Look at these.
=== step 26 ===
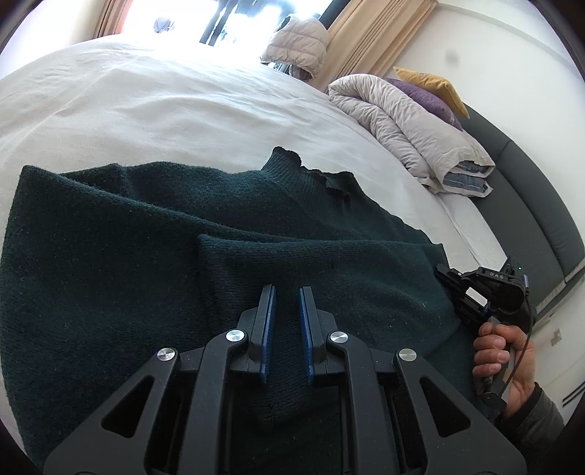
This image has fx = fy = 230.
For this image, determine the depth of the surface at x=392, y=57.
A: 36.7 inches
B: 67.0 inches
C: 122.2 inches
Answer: B
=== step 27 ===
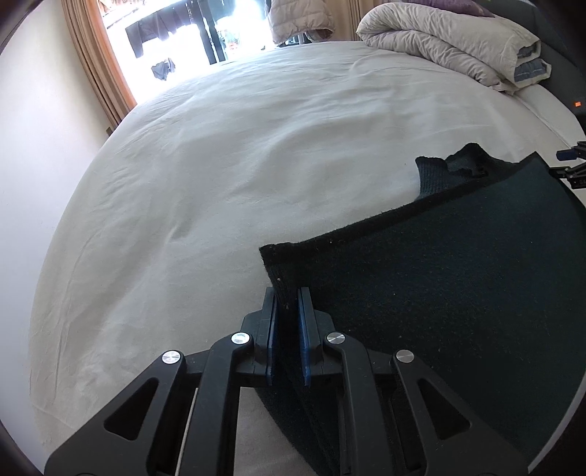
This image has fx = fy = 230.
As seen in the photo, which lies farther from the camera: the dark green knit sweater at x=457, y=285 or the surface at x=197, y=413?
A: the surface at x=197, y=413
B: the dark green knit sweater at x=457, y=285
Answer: B
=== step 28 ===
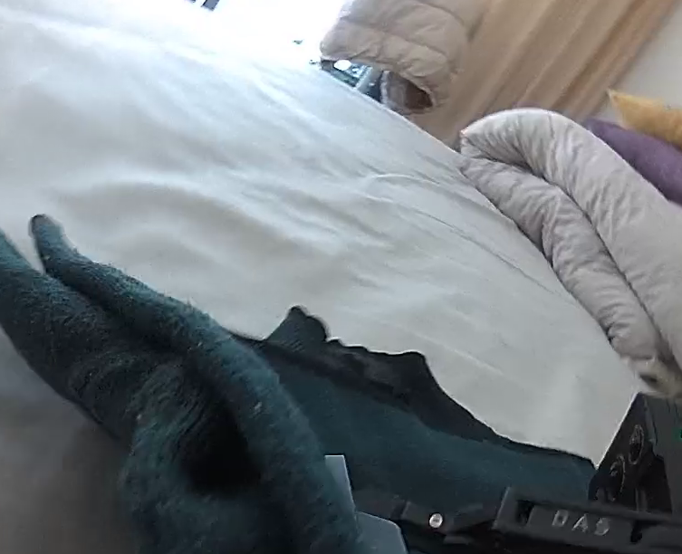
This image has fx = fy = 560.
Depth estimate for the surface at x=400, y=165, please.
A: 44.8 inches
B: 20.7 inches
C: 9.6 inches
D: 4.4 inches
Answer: A
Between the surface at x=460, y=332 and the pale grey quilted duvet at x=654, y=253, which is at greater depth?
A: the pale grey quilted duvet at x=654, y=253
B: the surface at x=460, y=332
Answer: A
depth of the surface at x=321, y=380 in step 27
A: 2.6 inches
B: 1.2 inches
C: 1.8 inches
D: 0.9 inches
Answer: A
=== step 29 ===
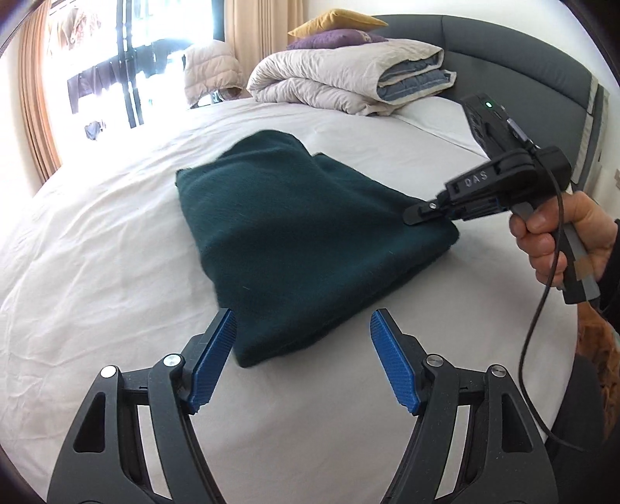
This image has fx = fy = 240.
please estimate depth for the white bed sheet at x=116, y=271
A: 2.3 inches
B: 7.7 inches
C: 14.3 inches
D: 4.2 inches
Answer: B
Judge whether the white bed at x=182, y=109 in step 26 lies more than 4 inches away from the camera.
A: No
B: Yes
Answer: B
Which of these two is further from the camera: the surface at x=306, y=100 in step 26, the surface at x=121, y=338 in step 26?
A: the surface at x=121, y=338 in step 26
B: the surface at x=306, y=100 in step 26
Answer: B
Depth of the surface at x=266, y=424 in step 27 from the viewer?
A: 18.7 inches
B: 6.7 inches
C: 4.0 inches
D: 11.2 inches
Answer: C
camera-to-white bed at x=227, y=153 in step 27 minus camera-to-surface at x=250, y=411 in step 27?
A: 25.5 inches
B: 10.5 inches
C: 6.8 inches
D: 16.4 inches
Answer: C
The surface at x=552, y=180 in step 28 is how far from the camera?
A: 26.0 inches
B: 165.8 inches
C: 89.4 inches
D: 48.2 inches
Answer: D
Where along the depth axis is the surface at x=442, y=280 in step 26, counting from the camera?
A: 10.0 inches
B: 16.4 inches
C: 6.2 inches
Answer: A
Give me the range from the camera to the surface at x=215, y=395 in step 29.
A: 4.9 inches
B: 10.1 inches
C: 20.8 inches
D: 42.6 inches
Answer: A
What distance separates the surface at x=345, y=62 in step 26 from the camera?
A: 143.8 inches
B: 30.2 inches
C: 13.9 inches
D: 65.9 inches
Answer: D
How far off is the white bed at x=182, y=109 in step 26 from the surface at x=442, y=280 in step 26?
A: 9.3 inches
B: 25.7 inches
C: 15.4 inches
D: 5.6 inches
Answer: C
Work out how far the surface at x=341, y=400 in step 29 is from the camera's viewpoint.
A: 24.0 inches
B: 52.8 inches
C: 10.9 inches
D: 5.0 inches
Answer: D
